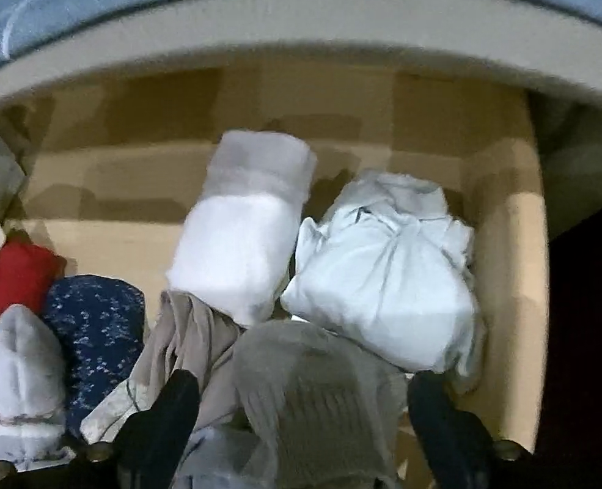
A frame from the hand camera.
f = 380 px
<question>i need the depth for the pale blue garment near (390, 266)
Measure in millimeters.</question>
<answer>~199 mm</answer>
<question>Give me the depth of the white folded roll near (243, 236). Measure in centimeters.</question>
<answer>~21.0 cm</answer>
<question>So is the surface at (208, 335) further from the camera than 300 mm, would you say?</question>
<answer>no</answer>
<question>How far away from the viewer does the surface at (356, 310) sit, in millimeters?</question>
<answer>~191 mm</answer>
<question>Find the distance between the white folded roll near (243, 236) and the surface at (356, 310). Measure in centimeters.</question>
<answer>~7.4 cm</answer>
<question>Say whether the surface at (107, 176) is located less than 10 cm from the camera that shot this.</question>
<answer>no</answer>
